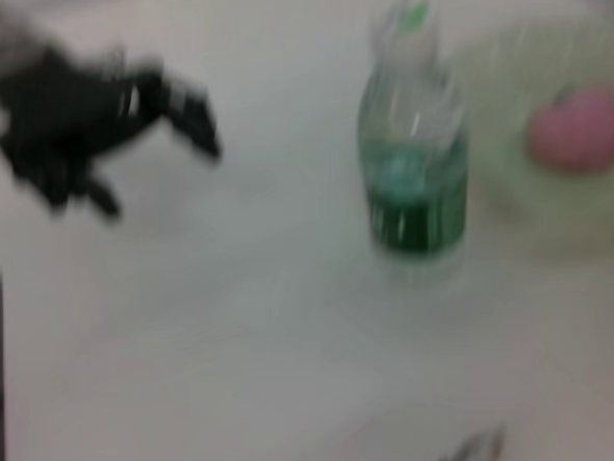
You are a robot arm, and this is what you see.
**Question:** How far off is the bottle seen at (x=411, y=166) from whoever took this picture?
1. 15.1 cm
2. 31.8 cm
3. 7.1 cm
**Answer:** 2

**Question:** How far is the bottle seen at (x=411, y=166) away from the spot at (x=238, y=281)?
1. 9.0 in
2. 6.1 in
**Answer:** 2

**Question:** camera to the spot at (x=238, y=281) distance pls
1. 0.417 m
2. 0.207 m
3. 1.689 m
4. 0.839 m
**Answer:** 1

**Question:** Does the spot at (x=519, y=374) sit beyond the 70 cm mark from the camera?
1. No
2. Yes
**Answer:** 1

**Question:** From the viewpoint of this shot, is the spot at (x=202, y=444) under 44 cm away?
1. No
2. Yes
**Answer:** 2

